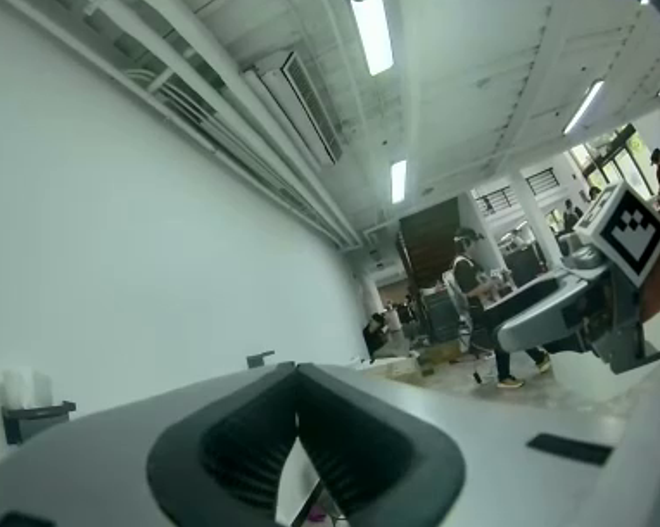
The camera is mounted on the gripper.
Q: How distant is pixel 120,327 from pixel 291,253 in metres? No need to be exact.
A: 2.2
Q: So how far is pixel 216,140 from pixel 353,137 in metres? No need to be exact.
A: 1.6
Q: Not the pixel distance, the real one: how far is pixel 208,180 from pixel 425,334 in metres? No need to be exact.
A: 4.7
